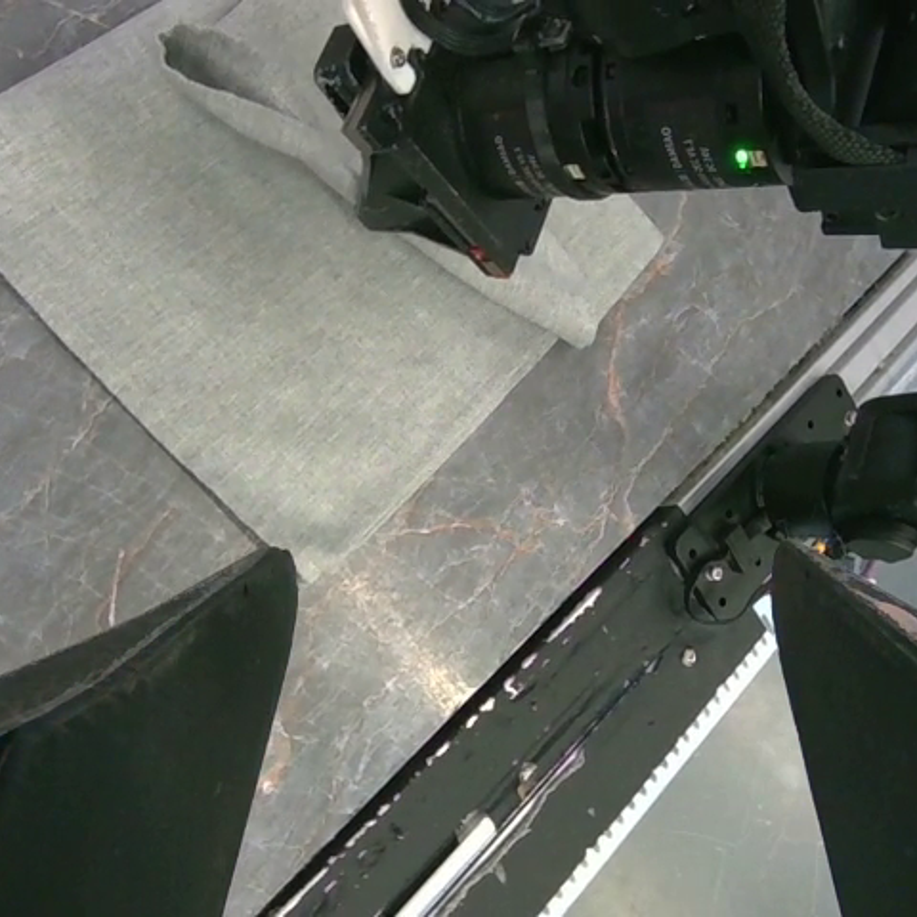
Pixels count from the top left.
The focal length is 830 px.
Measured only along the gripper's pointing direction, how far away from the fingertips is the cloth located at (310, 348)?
approx. 223 millimetres
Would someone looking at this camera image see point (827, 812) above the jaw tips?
no
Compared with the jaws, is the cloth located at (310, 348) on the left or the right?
left
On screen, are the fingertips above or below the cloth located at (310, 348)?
below
